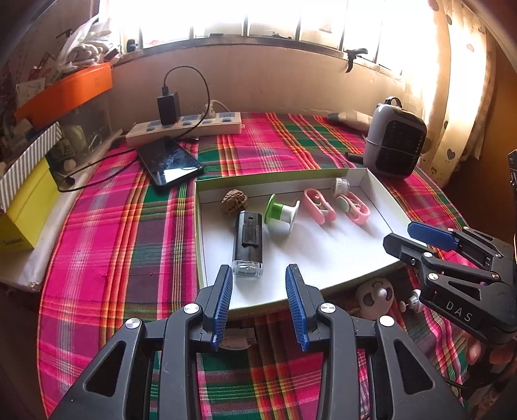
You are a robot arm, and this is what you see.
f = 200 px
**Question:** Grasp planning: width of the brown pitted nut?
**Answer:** About 2.9cm

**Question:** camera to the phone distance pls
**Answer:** About 28.2cm

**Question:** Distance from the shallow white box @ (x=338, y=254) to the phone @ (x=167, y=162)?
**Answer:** About 27.4cm

